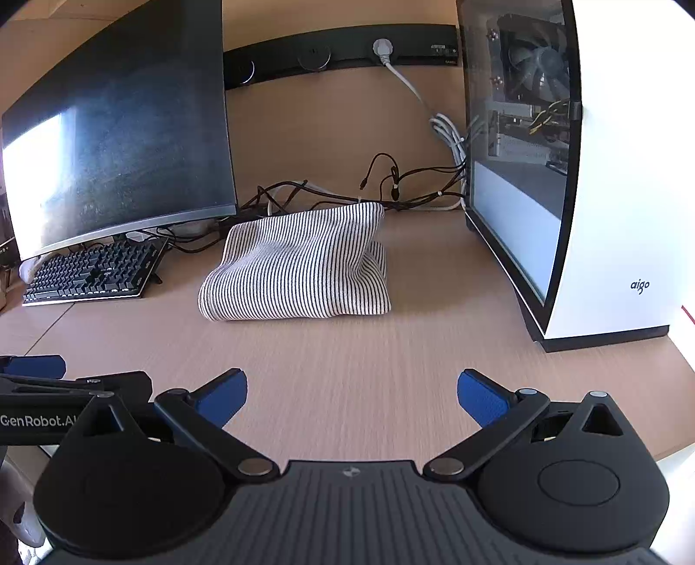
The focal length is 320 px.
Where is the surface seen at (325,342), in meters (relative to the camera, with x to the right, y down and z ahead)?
(-0.028, 0.048, 0.324)

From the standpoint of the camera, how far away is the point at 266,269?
1.095ft

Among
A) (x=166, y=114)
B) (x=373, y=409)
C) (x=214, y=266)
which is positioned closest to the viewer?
(x=373, y=409)

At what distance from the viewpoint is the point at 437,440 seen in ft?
0.714

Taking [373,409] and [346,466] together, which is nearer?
[346,466]

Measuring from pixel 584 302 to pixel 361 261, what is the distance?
0.773ft

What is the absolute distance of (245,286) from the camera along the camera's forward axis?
1.085ft

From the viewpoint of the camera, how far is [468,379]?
0.121 meters

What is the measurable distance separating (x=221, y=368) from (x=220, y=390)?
215mm

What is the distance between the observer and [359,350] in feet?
1.016

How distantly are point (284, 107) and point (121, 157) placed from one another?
1.053 ft

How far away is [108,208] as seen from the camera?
45.2cm

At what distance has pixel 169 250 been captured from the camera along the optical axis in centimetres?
58.1

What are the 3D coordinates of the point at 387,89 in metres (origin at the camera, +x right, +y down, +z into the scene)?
(0.064, -0.384, 0.512)

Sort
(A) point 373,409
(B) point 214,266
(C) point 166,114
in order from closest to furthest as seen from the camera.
(A) point 373,409, (C) point 166,114, (B) point 214,266

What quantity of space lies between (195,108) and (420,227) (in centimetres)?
42.0

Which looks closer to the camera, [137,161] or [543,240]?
[543,240]

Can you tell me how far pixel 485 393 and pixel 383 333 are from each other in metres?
0.223

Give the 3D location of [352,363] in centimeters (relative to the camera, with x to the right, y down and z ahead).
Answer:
(0.0, 6.3, 29.5)

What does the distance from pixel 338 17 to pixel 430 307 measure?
0.550 metres

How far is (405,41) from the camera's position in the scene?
44.7cm

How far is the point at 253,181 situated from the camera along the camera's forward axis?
62.5 cm

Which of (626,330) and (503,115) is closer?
(626,330)
